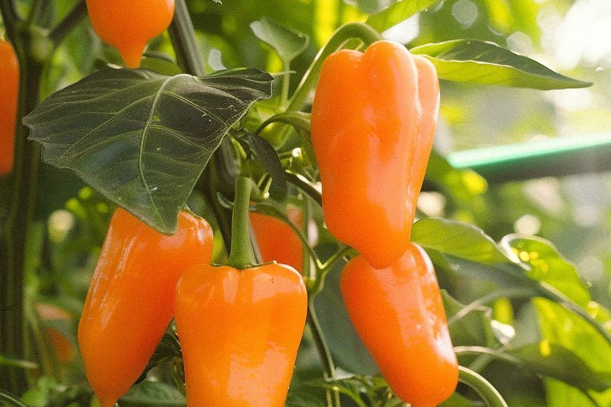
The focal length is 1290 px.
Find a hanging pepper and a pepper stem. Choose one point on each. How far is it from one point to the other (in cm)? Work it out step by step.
Hanging pepper: pixel (238, 354), depth ≈ 42.9 cm
Pepper stem: pixel (241, 227), depth ≈ 45.8 cm
Offset across the image ≈ 4.4 cm
Depth offset = 45.8 − 42.9 = 2.9 cm
Distance = √(offset across the image² + depth offset²) = √(4.4² + 2.9²) = 5.3 cm
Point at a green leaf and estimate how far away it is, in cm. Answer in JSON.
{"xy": [143, 134], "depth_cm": 41.2}
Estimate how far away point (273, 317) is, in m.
0.44
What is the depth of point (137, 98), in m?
0.43
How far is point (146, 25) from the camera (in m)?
0.44
